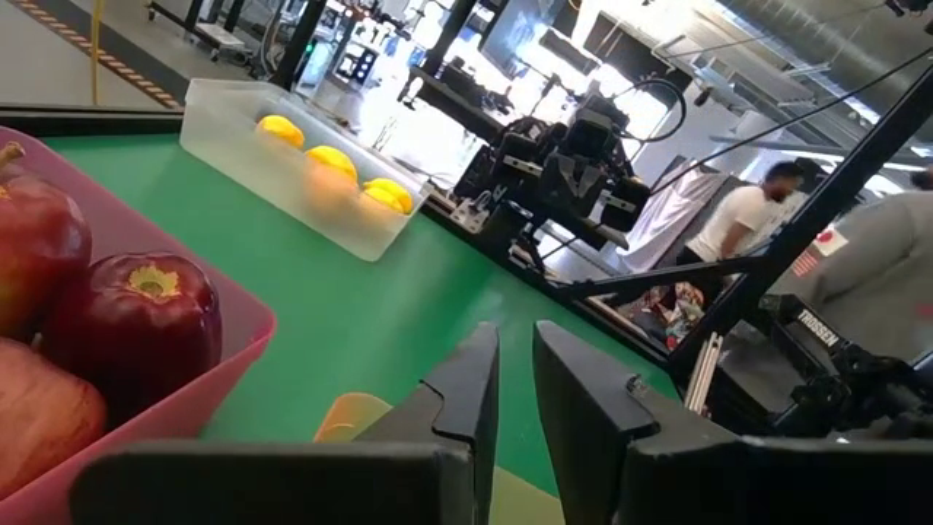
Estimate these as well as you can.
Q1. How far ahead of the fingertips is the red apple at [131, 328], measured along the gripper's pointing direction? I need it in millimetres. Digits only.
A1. 69

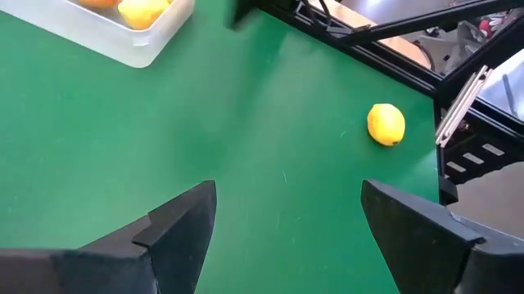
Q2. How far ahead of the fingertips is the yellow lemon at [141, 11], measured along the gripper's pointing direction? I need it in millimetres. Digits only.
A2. 293

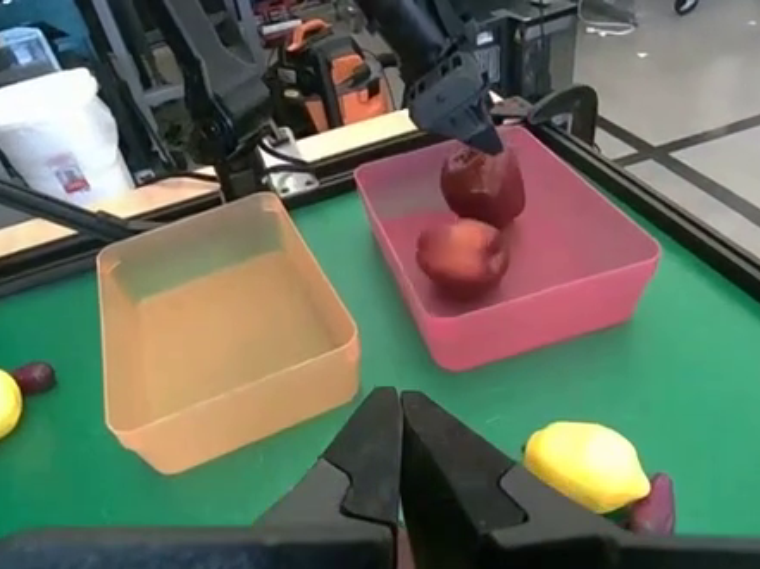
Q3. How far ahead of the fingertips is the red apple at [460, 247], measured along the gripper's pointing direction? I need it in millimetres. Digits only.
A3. 346

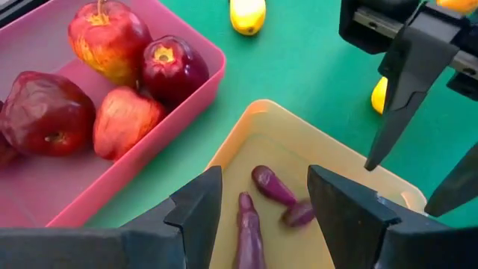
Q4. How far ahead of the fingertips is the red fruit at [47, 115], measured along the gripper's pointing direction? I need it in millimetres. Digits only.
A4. 109

